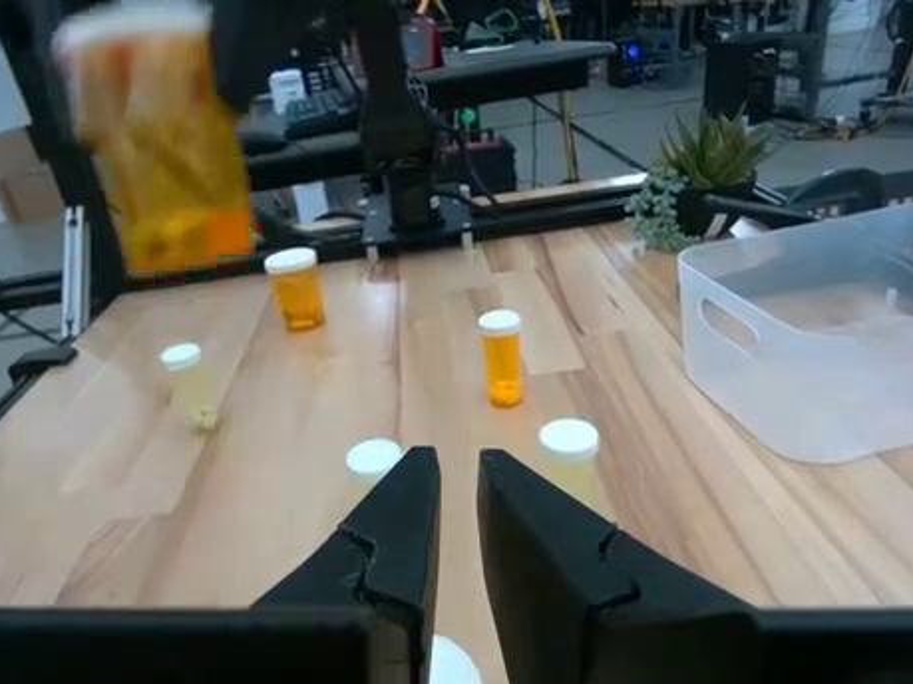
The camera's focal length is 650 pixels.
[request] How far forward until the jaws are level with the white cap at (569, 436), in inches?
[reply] 6.5 inches
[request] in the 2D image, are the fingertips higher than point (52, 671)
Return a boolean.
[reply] true
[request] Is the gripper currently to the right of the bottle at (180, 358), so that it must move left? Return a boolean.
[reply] true
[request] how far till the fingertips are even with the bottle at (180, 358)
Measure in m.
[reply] 0.308 meters
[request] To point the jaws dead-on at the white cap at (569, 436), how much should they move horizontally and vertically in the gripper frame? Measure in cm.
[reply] 6.2 centimeters right; 7.9 centimeters down
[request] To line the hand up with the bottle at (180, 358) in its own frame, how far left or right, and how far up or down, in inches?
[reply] 6.4 inches left; 3.7 inches down
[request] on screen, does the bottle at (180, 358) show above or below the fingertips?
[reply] above
